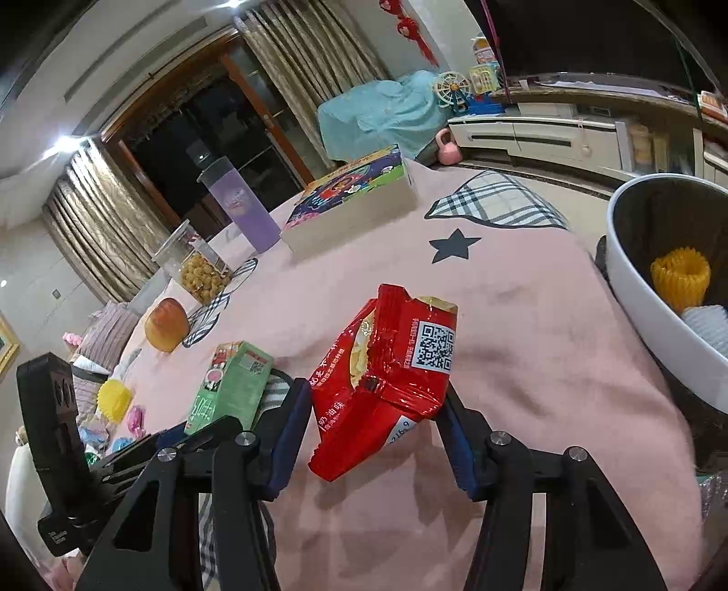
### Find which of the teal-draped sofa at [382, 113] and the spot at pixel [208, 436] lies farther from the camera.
The teal-draped sofa at [382, 113].

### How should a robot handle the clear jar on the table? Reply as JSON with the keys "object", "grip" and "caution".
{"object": "clear jar", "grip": "hold firmly around the sides without squeezing hard", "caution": "keep it upright so the contents do not spill"}

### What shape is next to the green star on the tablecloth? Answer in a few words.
The star is dark grey, not green; a checked patch is near it.

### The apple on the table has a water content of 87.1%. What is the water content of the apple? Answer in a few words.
87.1%

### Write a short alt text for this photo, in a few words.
Gripper holding a wrapper above a table

